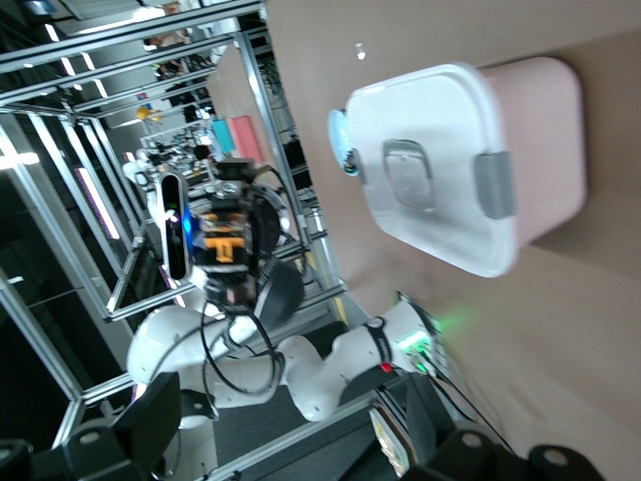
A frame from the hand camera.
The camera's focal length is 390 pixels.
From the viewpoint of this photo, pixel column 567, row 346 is 571 millimeters away.
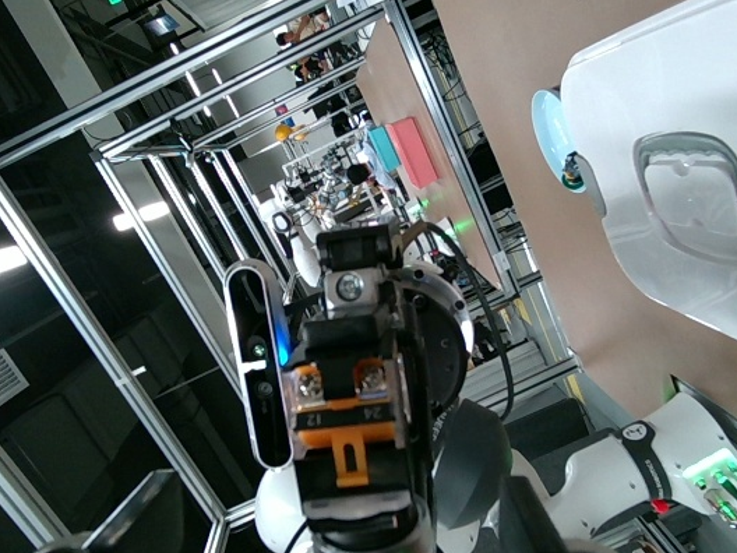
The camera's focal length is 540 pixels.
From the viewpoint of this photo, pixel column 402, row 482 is 132 millimeters away.
